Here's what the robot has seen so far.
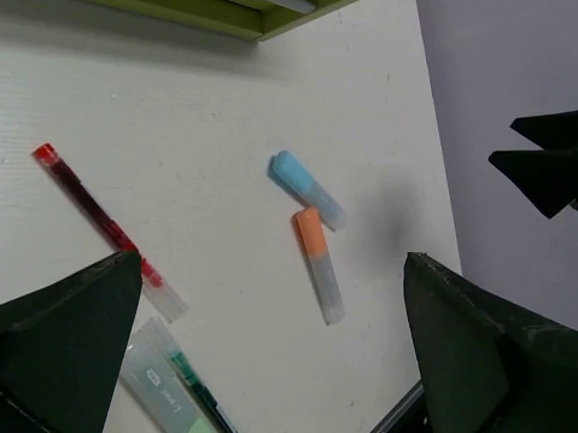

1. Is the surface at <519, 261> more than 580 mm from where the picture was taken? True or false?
True
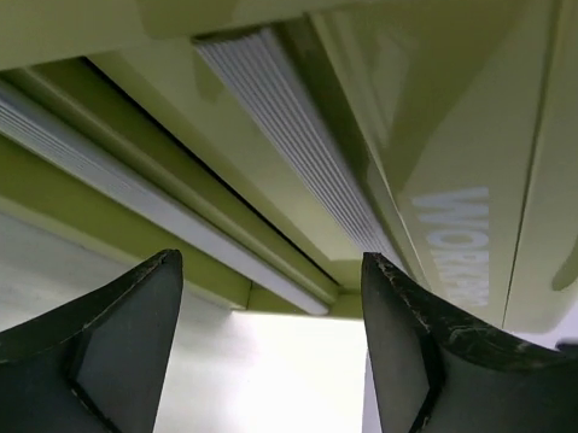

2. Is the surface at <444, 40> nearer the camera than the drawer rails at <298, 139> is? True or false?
True
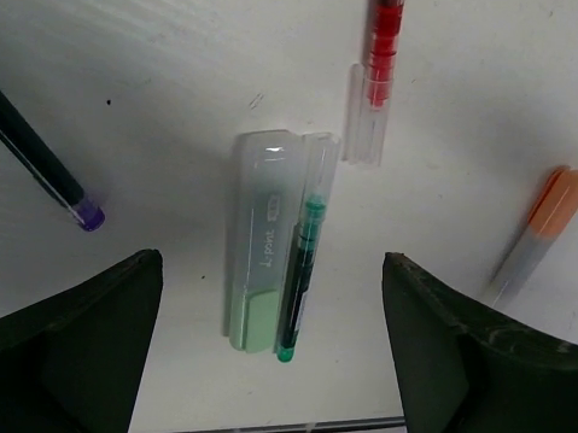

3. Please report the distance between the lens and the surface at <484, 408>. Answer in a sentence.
From the lens, the surface at <484, 408> is about 73 mm away.
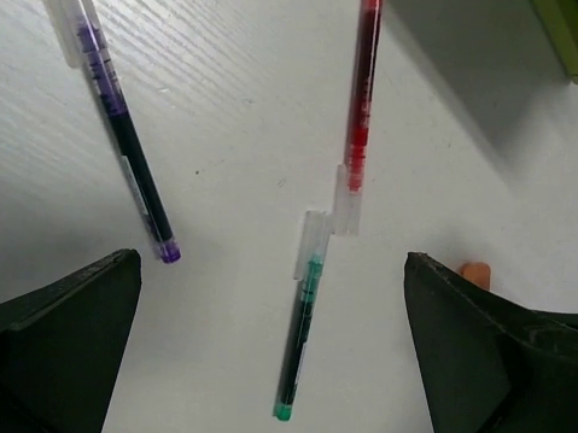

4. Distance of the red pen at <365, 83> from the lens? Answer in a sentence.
In camera coordinates, the red pen at <365, 83> has a depth of 266 mm.
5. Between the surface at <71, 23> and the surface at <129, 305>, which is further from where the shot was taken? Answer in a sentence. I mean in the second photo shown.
Out of the surface at <129, 305> and the surface at <71, 23>, the one further from the camera is the surface at <129, 305>.
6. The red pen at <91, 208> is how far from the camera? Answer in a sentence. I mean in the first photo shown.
The depth at the red pen at <91, 208> is 284 mm.
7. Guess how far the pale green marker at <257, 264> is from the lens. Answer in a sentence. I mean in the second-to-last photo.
The depth of the pale green marker at <257, 264> is 221 mm.
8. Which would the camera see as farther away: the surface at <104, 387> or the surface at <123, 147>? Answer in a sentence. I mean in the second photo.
Measured from the camera, the farther of the surface at <104, 387> and the surface at <123, 147> is the surface at <123, 147>.
